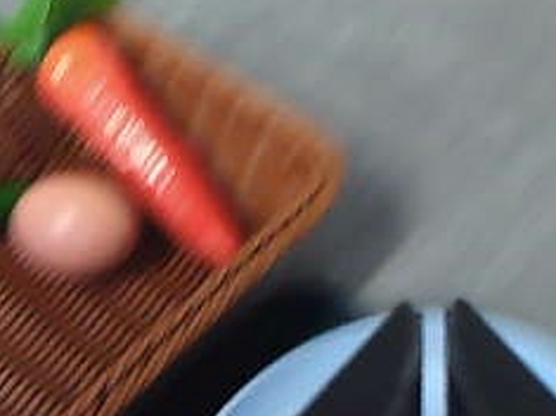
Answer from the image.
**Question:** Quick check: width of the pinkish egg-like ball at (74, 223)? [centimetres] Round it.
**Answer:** 6 cm

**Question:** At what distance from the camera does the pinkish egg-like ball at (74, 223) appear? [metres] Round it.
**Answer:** Roughly 0.48 m.

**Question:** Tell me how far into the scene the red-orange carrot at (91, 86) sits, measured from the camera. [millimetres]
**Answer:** I'd estimate 508 mm.

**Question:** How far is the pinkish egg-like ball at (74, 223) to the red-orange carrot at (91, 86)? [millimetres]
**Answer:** Looks like 68 mm.

